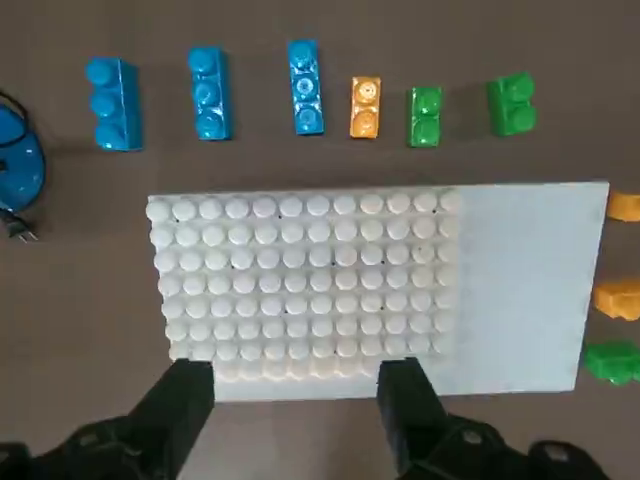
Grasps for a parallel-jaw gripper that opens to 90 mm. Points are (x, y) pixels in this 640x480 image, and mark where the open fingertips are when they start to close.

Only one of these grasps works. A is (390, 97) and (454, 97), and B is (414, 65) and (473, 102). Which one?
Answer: A

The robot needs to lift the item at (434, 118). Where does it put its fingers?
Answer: [[399, 118], [442, 117]]

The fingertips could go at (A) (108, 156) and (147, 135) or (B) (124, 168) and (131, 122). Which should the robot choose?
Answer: A

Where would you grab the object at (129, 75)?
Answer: [[85, 104], [151, 107]]

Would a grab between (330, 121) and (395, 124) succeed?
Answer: Yes

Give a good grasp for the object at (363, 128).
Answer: [[341, 108], [385, 108]]

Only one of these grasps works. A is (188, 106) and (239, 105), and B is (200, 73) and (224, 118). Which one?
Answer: A

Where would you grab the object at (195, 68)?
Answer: [[189, 97], [235, 95]]

